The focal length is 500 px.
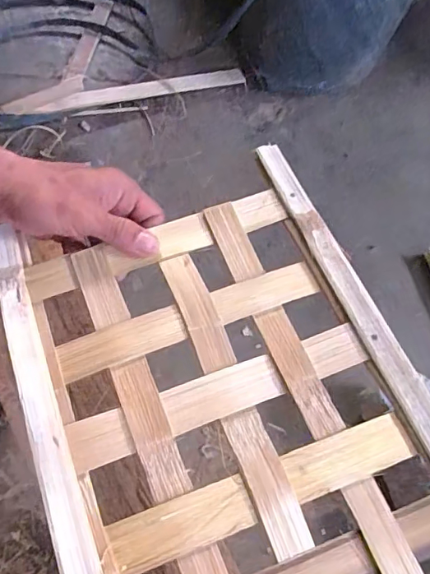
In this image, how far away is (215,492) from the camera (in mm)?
282

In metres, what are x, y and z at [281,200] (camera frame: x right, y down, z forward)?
(0.048, -0.064, 0.378)

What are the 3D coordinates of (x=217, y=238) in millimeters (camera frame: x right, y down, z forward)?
(1, -34, 358)

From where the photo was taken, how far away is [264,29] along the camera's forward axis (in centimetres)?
59.0

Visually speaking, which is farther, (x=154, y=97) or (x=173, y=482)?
(x=154, y=97)

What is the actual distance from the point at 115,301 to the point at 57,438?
0.318 ft

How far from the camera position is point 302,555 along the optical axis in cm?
27.5

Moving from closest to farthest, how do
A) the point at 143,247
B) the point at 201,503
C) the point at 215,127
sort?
the point at 201,503 → the point at 143,247 → the point at 215,127

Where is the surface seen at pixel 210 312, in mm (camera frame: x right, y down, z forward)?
(-4, 17, 332)

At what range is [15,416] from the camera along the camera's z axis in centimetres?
40.6

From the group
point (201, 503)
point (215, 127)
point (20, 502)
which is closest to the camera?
point (201, 503)

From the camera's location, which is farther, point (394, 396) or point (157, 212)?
point (157, 212)

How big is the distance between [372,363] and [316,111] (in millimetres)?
422

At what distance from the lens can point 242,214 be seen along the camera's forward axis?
0.371 m

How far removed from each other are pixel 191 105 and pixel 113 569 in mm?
521

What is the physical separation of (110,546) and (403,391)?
0.635ft

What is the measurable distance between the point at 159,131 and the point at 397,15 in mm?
286

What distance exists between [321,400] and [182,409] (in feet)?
0.280

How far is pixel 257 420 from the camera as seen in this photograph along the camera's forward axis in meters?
0.307

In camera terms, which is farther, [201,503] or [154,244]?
[154,244]

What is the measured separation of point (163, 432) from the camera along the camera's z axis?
294 mm

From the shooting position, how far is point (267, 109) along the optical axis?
638 mm

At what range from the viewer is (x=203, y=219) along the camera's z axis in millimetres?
364
